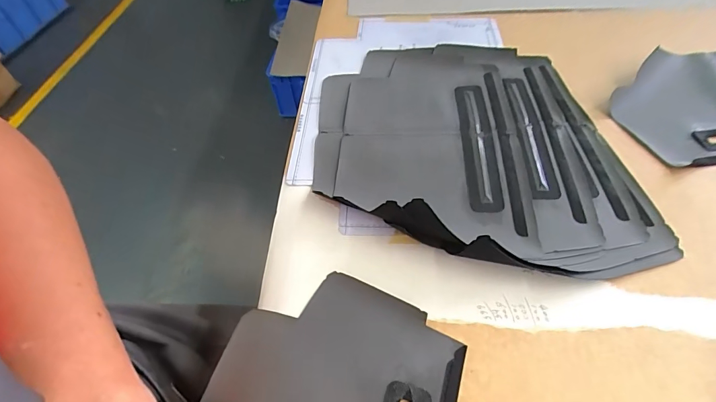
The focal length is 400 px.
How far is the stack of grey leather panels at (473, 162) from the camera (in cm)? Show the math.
Opposite edges: (311, 185), (683, 253)
Real size ≈ 37.9 cm
Size in the image = √((683 − 311)² + (253 − 185)²) = 378 px
Distance from the camera = focal length × real size / size in the image = 400 × 37.9 / 378 = 40.1 cm
